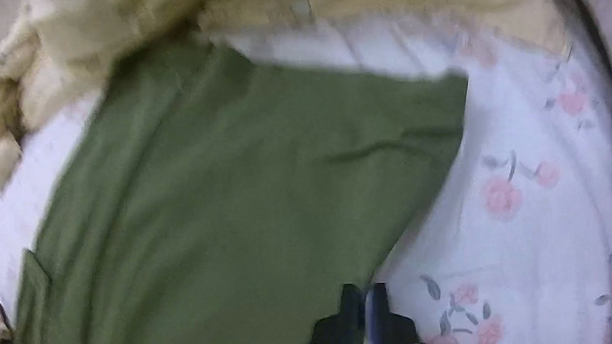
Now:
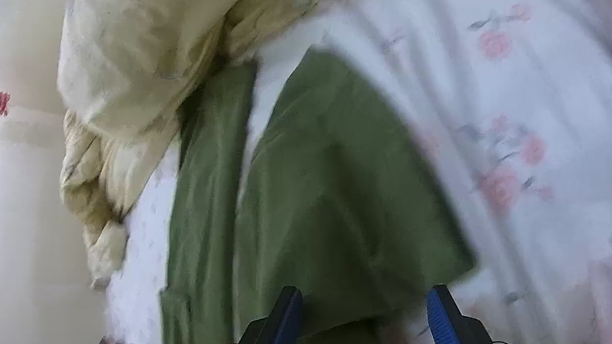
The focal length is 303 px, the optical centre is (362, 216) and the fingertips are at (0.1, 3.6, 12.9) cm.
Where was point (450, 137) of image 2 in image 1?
[407, 277]
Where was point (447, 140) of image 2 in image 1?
[402, 279]
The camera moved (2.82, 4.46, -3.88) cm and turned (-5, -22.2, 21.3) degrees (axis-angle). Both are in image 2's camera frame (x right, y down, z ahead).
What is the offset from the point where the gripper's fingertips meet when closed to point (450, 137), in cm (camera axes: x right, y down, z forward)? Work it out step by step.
Same point in image 1: (407, 277)
Lens distortion: small
Without the rotation = (407, 277) rotated by (5, 22.2, -21.3) degrees = (556, 210)
Disparity in x = 556 - 450 = 106 px
Pixels from centre = 556 - 362 = 194 px
Depth = (focal length × move right - pixels from centre × move ahead) / disparity = (303 × 2.82 - 194 × (-3.88)) / 106 = (854.46 - (-752.72)) / 106 = 1607.18 / 106 = 15.2 cm
Right of the camera ≈ 4.7 cm
Down from the camera ≈ -4.2 cm
From the fingertips = (right, down, depth) - fingertips = (4.7, -4.2, 15.2) - (0.1, 3.6, 12.9) = (4.6, -7.8, 2.3) cm
Between the fingers? no
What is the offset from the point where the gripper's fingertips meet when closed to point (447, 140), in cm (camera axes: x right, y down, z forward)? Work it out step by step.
Same point in image 1: (402, 279)
Lens distortion: small
Without the rotation = (402, 279) rotated by (5, 22.2, -21.3) degrees = (550, 214)
Disparity in x = 550 - 447 = 103 px
Pixels from centre = 550 - 362 = 188 px
Depth = (focal length × move right - pixels from centre × move ahead) / disparity = (303 × 2.82 - 188 × (-3.88)) / 103 = (854.46 - (-729.44)) / 103 = 1583.9 / 103 = 15.4 cm
Right of the camera ≈ 4.5 cm
Down from the camera ≈ -4.0 cm
From the fingertips = (right, down, depth) - fingertips = (4.5, -4.0, 15.4) - (0.1, 3.6, 12.9) = (4.4, -7.6, 2.5) cm
Between the fingers? no
